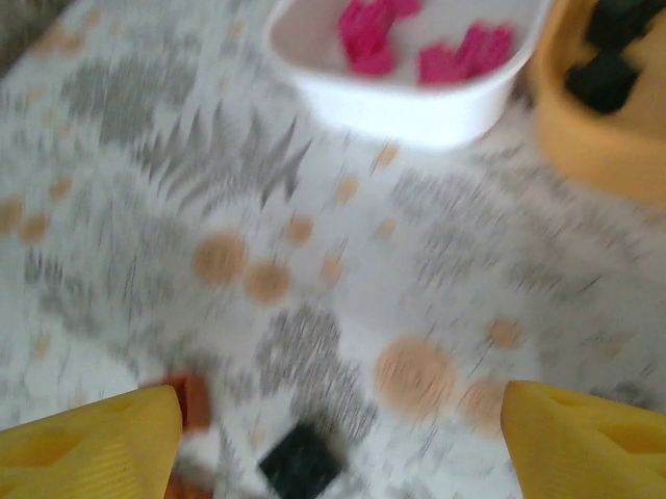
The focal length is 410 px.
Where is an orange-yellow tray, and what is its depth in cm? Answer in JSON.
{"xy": [614, 153], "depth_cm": 19.0}
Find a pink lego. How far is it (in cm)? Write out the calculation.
Pixel: (440, 68)
Opposite edges: (419, 64), (463, 64)
Size in the image = 463 - 419 = 44 px
True size ~ 2.8 cm
Depth = focal length * true size / size in the image = 410 * 2.8 / 44 = 26.1 cm
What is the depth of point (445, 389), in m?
0.21
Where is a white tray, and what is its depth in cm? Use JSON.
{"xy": [389, 108], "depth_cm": 23.5}
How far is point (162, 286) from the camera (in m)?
0.28
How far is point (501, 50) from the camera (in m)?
0.26
